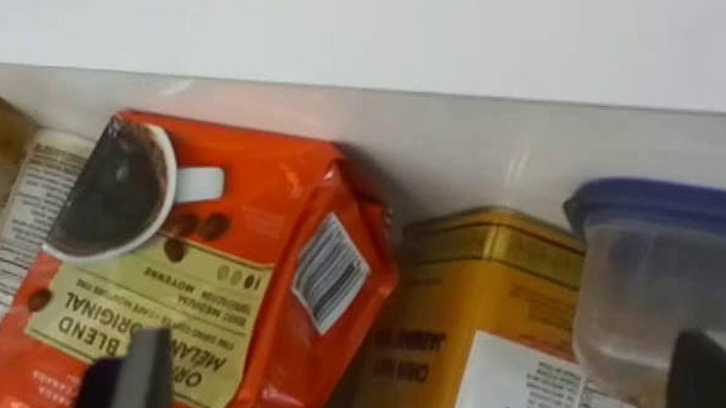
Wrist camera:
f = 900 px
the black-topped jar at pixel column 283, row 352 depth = Not in the image
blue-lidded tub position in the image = column 700, row 296
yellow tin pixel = column 528, row 308
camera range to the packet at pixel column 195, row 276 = 29.3 centimeters
